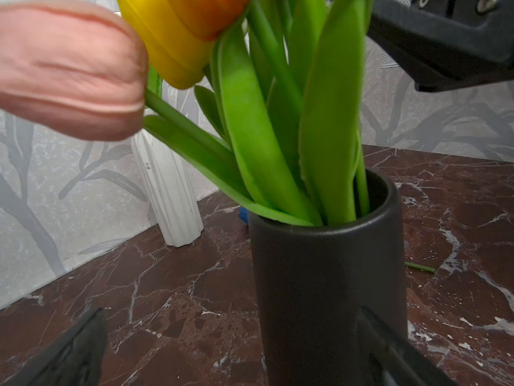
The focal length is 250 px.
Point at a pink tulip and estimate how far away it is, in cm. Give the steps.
Pixel: (58, 62)
Edges: (36, 122), (82, 0)
Span in the image = √((82 - 36)² + (122 - 0)²) = 130 px
True span ≈ 3.3 cm
Distance = focal length · true span / span in the image = 250 · 3.3 / 130 = 6.3 cm
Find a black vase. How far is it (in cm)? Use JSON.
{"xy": [323, 270], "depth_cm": 9.9}
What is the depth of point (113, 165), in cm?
53.8
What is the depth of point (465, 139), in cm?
56.7
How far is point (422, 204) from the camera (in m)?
0.430
